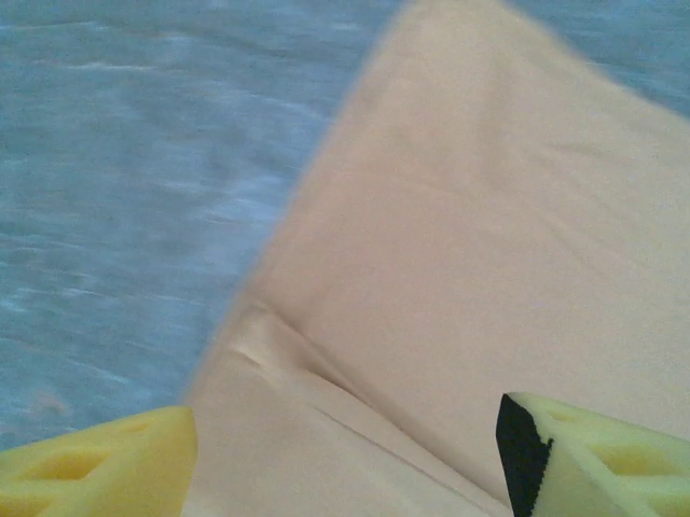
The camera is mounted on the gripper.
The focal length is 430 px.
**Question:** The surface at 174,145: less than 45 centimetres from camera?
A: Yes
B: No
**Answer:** A: Yes

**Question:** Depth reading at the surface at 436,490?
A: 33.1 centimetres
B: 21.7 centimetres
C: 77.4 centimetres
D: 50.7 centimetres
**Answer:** B: 21.7 centimetres

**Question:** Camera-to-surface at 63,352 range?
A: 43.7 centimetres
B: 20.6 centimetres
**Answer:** B: 20.6 centimetres

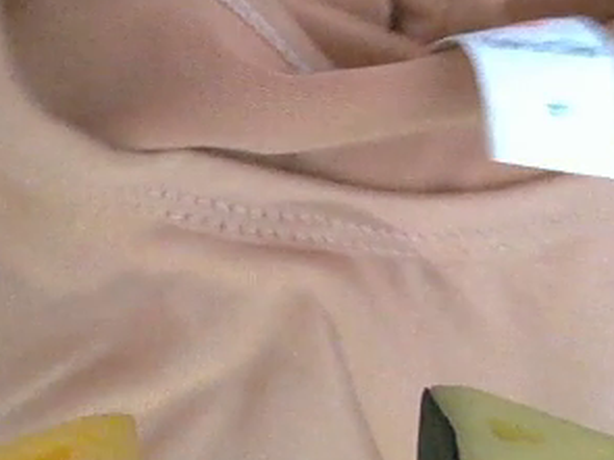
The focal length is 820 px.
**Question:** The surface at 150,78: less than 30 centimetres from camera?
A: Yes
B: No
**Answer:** A: Yes

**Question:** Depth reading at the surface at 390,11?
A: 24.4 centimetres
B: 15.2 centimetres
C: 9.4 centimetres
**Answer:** B: 15.2 centimetres

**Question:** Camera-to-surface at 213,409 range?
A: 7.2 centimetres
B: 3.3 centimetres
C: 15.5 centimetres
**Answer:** C: 15.5 centimetres

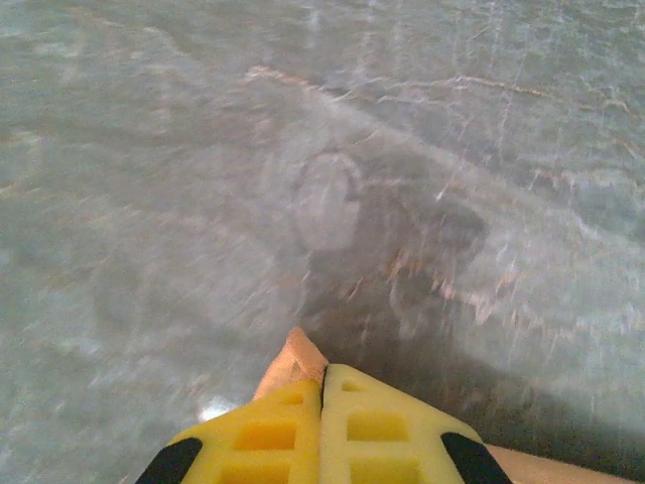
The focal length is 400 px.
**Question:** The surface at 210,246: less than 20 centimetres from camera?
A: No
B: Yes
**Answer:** B: Yes

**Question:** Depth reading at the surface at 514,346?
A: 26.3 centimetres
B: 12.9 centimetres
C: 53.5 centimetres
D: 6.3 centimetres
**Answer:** B: 12.9 centimetres

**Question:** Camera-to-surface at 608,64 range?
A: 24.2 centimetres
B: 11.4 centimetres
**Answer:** B: 11.4 centimetres

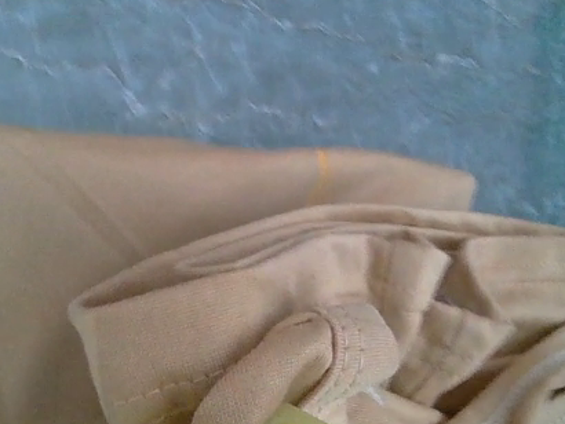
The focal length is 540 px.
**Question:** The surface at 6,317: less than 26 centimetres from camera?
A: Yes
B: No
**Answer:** A: Yes

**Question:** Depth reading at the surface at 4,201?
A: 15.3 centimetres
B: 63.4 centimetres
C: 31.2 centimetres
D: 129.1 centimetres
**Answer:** A: 15.3 centimetres

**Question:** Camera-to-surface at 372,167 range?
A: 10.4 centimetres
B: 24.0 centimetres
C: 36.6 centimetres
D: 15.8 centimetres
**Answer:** B: 24.0 centimetres

